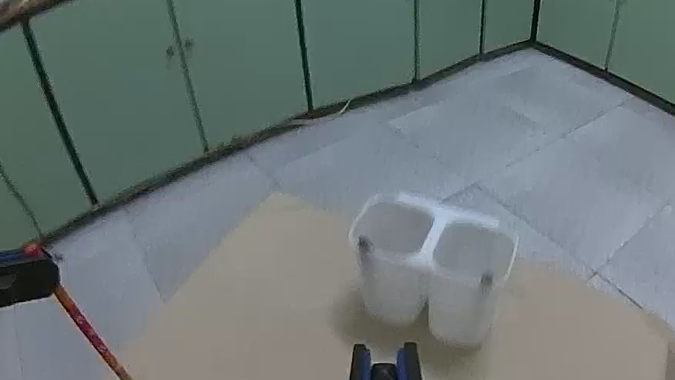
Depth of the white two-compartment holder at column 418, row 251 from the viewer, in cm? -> Around 42.7 cm
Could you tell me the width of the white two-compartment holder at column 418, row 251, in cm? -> Around 14.4 cm
